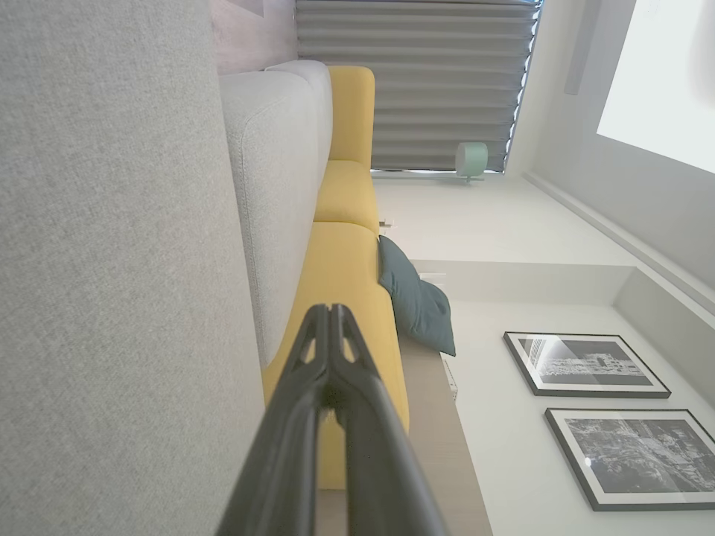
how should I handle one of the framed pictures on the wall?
hold by the frame, avoid the front

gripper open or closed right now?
closed

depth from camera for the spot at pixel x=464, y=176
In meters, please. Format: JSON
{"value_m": 3.34}

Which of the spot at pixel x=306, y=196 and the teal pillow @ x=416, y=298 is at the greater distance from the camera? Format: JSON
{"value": "teal pillow @ x=416, y=298"}

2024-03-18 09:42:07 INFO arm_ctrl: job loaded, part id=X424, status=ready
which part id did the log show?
The part id in the log is X424.

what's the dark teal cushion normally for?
resting or leaning against

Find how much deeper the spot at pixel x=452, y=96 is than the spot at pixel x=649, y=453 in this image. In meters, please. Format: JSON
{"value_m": 2.12}

